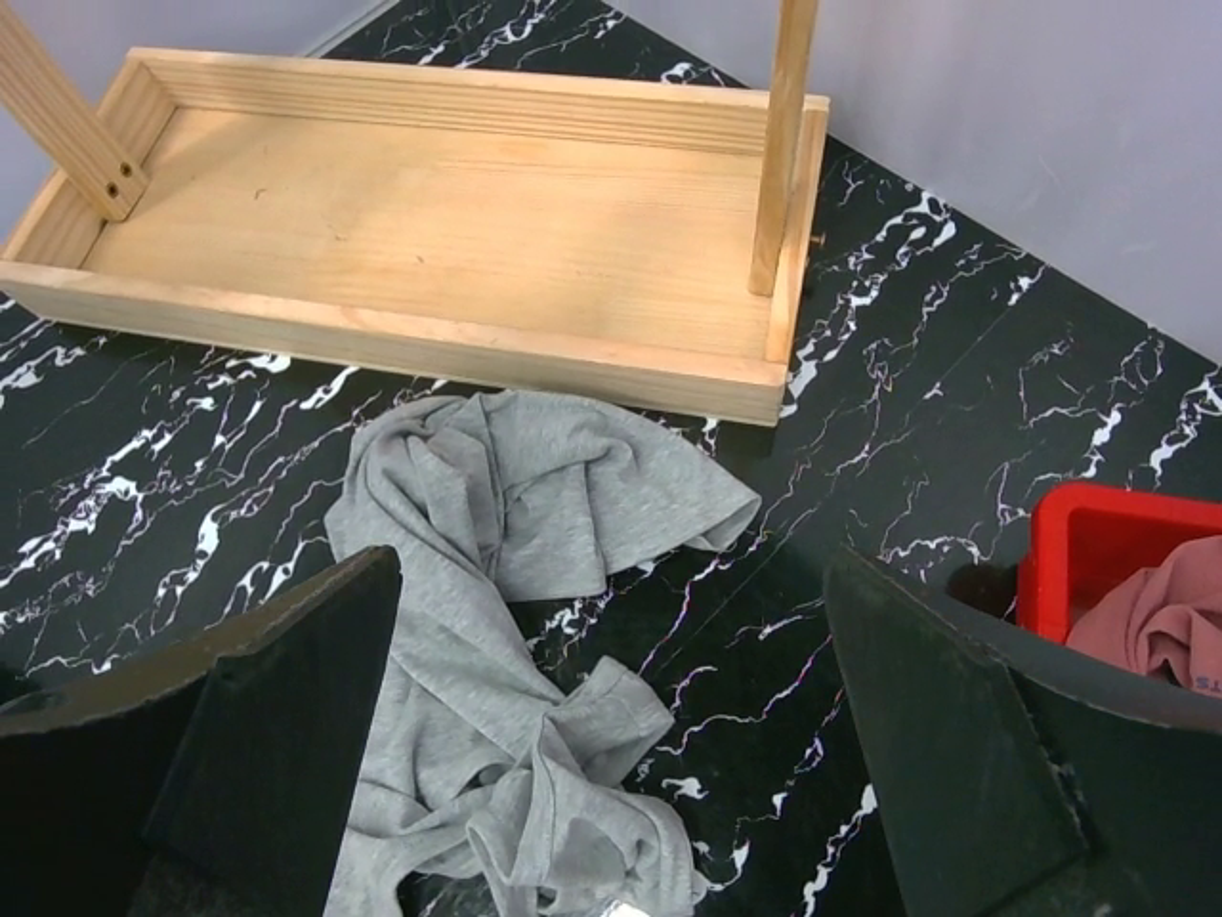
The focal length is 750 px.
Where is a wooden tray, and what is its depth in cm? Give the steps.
Position in the image: (566, 234)
Opposite edges: (27, 212), (812, 212)
Apparent size = 812 - 27 = 785 px
True size: about 56.9 cm
Depth = focal length * true size / apparent size = 750 * 56.9 / 785 = 54.4 cm
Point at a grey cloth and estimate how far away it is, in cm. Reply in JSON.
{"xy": [516, 495], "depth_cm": 45.2}
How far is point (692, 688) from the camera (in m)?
0.42
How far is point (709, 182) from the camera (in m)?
0.56
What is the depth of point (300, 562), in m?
0.47
